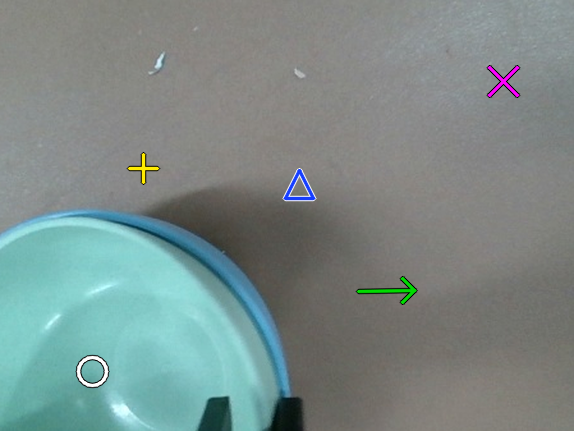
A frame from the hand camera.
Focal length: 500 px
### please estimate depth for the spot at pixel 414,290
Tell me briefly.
Estimated at 8.1 in.

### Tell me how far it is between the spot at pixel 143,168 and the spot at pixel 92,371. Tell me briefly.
Around 3.5 in, point to point.

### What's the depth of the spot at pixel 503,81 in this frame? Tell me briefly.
About 7.6 in.

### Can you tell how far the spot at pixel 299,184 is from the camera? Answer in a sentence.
The depth is 8.0 in.

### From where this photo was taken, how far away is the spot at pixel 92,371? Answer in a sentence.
It's 8.1 in away.

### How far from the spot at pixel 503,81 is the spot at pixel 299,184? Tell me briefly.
3.4 in

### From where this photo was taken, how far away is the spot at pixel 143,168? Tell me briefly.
Depth: 8.2 in.

